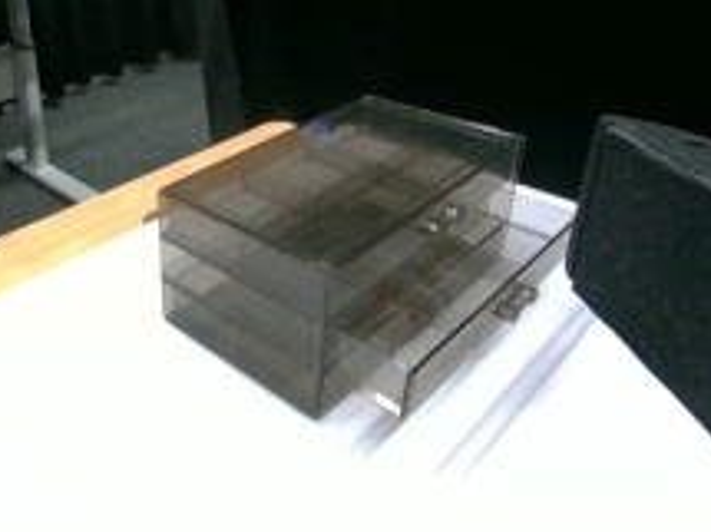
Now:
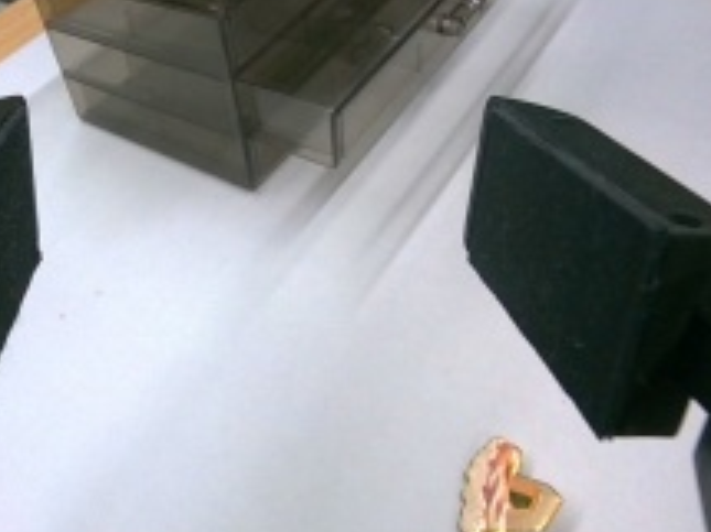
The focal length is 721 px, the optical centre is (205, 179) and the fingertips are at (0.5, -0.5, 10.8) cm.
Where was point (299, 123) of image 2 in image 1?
[365, 365]
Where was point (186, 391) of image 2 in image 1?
out of view
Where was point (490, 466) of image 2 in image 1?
out of view
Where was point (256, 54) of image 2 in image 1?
[345, 304]
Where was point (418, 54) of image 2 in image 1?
[478, 331]
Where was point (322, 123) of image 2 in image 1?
[387, 371]
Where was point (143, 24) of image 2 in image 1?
[252, 259]
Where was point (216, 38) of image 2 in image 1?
[320, 288]
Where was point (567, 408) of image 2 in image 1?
out of view
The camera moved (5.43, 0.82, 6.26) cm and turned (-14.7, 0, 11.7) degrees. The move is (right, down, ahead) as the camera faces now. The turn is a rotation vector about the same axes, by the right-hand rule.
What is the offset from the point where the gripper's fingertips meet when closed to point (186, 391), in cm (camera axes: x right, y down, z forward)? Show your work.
In image 1: out of view, so can't triangulate
Depth ≈ 29.2 cm
Right of the camera = (x - centre x) × depth / focal length = (186 - 205) × 29.2 / 721 = -0.8 cm
Down from the camera = (y - centre y) × depth / focal length = (391 - 179) × 29.2 / 721 = 8.6 cm
From the fingertips = (right, down, depth) - fingertips = (-0.8, 8.6, 29.2) - (0.5, -0.5, 10.8) = (-1.3, 9.1, 18.4) cm
If I closed now, would that point be between the fingertips? no
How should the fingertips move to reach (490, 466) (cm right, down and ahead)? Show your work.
In image 1: out of view, so can't triangulate
Depth ≈ 24.2 cm
Right of the camera ≈ 9.7 cm
Down from the camera ≈ 9.8 cm
From the fingertips = (right, down, depth) - fingertips = (9.7, 9.8, 24.2) - (0.5, -0.5, 10.8) = (9.2, 10.3, 13.4) cm
If I closed now, would that point be between the fingertips? no
